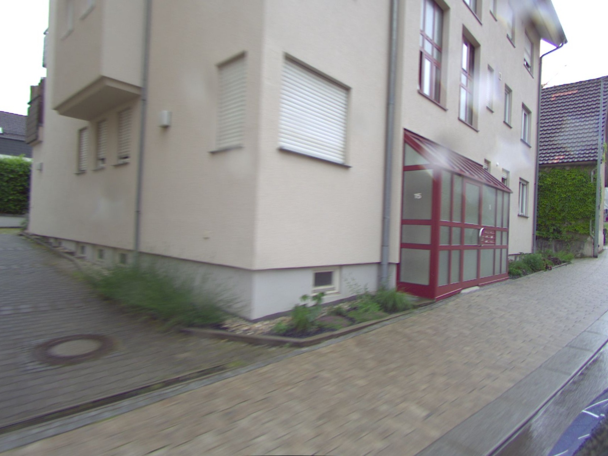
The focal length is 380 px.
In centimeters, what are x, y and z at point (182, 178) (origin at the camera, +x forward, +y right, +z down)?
(590, -192, -75)

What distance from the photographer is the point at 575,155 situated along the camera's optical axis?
61.8 ft

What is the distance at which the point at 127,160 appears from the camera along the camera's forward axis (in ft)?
24.0

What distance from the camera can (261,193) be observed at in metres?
4.75

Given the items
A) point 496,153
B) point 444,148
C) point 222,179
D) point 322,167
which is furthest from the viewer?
point 496,153

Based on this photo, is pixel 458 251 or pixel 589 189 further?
pixel 589 189

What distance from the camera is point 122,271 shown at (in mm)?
5701

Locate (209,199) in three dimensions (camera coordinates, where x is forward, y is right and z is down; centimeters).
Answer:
(540, -136, -40)

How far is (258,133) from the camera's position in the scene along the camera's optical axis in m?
4.70

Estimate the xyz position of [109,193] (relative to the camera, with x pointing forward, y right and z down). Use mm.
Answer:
(7926, -4163, -713)

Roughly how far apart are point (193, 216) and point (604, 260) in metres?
16.8

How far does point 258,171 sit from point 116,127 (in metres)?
4.80

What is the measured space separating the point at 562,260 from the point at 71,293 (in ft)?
48.9

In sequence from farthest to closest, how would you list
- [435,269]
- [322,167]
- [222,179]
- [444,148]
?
[444,148] → [435,269] → [322,167] → [222,179]

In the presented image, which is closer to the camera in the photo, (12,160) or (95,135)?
(95,135)

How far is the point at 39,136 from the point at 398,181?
1158 centimetres

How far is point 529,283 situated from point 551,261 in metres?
4.17

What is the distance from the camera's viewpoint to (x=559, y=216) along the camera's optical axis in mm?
19130

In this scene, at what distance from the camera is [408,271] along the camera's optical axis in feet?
22.5

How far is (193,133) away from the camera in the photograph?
5743 millimetres

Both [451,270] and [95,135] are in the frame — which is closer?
[451,270]

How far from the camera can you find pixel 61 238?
10399 mm

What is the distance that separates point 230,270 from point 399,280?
330 cm
